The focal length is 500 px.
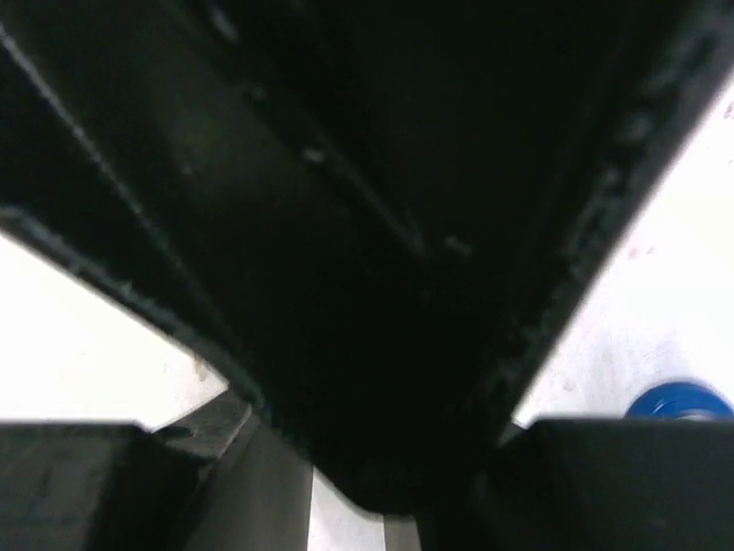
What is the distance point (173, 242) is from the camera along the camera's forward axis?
3.8cm

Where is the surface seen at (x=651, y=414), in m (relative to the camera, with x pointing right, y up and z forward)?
(0.093, -0.046, 0.164)

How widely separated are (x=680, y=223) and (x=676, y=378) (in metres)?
0.052

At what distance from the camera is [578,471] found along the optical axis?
0.105ft

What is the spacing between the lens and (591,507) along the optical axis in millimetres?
30

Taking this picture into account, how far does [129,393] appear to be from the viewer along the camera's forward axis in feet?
0.526

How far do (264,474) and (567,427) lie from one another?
0.044 metres

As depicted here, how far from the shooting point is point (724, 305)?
0.538ft

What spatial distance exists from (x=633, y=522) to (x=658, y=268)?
15.3 cm

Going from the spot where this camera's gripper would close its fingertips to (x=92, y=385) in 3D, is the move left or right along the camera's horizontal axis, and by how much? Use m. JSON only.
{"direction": "left", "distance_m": 0.084}

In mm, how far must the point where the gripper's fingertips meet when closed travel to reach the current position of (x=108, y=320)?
77

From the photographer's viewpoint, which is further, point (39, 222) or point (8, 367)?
point (8, 367)

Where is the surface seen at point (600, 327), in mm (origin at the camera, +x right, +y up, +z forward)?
(76, -17, 164)

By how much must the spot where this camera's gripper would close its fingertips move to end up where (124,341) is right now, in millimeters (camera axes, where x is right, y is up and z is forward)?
(-72, -3, 8)

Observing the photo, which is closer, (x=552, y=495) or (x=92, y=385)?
(x=552, y=495)

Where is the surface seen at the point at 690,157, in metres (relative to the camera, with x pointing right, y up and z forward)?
(0.101, 0.037, 0.156)

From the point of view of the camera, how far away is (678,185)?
157 mm

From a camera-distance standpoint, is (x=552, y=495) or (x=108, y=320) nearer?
(x=552, y=495)

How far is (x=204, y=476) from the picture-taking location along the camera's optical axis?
0.046m

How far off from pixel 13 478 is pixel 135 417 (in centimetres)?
14.6

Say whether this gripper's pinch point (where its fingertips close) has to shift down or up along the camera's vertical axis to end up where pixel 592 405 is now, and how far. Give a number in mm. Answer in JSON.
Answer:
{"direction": "down", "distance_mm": 26}

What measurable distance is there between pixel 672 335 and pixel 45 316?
8.01 inches

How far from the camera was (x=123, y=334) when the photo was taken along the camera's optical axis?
0.157m

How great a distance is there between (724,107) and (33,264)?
22.0 cm

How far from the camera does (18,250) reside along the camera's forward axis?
15.1 cm
